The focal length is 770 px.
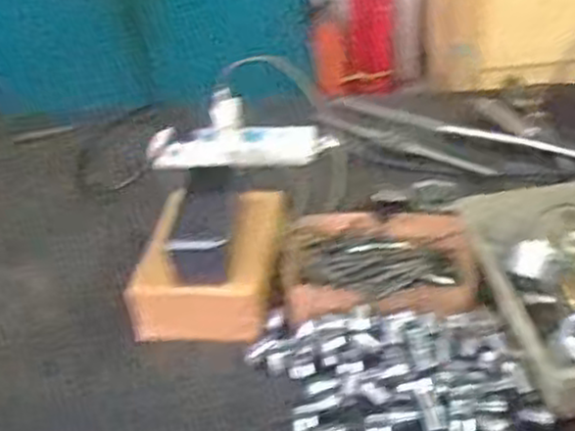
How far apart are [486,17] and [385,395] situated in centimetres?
194.1

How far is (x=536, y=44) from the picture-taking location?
2311 mm

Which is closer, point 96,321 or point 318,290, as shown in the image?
point 318,290

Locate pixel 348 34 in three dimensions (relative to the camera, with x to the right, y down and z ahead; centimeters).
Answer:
(19.3, -57.5, 246.0)

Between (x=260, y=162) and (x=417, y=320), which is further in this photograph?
(x=260, y=162)

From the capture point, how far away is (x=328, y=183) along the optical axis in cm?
92.5

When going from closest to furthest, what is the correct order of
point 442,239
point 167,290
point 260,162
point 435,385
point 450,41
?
point 435,385 → point 167,290 → point 442,239 → point 260,162 → point 450,41

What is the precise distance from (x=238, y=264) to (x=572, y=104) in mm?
642

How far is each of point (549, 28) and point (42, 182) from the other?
1778 mm

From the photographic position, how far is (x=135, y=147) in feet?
3.531

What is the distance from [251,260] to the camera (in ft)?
2.379

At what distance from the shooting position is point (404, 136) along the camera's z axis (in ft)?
3.275

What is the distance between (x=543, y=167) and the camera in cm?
90.9

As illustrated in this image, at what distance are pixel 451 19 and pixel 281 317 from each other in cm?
187.9

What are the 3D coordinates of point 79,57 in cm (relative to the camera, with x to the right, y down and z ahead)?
(-66.0, -50.3, 246.5)

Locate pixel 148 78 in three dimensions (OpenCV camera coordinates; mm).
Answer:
(-448, -440, 2496)

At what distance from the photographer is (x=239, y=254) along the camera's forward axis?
0.727 metres

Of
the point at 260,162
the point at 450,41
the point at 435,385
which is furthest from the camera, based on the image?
the point at 450,41

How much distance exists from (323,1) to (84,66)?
2.587ft

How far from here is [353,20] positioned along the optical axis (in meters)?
2.445

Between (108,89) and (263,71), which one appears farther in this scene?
(108,89)

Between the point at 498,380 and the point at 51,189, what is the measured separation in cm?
60.4

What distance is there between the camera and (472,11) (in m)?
2.359
